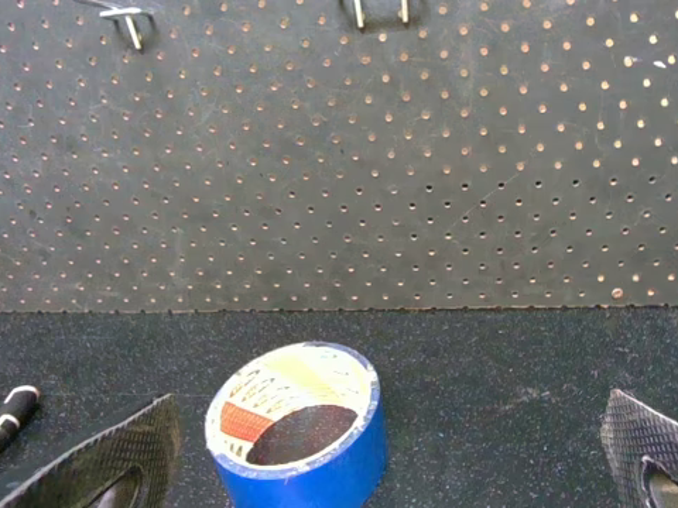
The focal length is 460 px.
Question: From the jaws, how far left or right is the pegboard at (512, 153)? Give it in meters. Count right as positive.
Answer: 0.077

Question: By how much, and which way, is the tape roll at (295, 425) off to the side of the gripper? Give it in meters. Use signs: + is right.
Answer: -0.062

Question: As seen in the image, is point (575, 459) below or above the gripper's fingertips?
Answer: below

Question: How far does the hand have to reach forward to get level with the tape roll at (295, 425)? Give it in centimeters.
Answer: 13.0

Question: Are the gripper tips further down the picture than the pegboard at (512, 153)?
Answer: yes

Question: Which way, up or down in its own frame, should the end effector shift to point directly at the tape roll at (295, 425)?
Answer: down

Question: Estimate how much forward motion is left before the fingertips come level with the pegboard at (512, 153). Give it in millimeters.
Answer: 237

